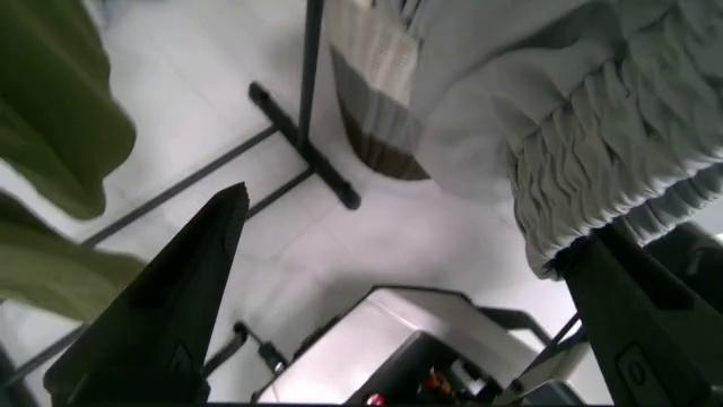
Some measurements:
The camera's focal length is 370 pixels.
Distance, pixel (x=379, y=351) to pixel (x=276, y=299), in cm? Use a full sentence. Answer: The straight-line distance between pixel (x=379, y=351) and pixel (x=276, y=299) is 32.0 cm.
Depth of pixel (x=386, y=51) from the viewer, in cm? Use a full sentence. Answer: Pixel (x=386, y=51) has a depth from the camera of 53.8 cm.
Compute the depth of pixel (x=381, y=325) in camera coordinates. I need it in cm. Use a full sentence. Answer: Pixel (x=381, y=325) is at a depth of 56.1 cm.
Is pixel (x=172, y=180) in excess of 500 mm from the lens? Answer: Yep.
